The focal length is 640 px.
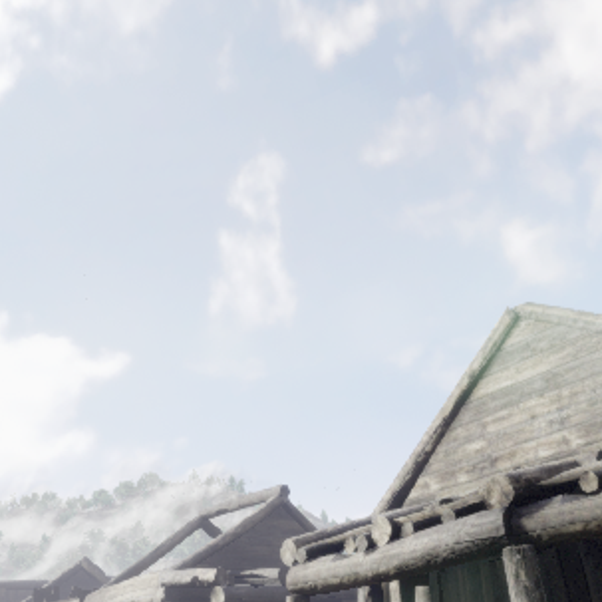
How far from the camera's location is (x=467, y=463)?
38.7ft

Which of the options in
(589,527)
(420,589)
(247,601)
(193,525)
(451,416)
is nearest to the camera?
(589,527)

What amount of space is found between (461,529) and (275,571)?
32.8 feet

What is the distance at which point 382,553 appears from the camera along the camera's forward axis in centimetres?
956

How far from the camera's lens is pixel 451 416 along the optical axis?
12.3 meters

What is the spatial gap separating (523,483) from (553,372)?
10.3 feet

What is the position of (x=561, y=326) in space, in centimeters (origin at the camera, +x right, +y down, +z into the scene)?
(452, 53, 1109)

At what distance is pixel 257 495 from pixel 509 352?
1286cm

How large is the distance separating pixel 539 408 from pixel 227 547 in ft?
38.2

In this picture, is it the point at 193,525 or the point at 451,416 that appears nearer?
the point at 451,416

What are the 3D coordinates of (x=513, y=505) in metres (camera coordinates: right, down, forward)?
(2.83, 2.78, 8.35)

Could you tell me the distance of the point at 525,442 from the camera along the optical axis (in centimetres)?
1104

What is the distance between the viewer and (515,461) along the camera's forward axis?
36.4ft

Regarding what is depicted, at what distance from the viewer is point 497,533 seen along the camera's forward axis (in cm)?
810

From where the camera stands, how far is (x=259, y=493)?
2177 centimetres

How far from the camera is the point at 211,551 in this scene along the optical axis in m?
18.3

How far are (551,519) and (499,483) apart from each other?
76 centimetres

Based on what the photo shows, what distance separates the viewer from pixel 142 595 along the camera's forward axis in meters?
17.2

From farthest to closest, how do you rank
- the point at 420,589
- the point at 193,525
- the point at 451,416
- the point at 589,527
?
1. the point at 193,525
2. the point at 420,589
3. the point at 451,416
4. the point at 589,527

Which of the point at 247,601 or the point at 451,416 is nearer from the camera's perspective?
the point at 451,416

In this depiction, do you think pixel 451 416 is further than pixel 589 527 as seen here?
Yes

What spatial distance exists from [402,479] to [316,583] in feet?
10.2

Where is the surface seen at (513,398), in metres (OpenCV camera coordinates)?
(3.84, 1.84, 11.44)
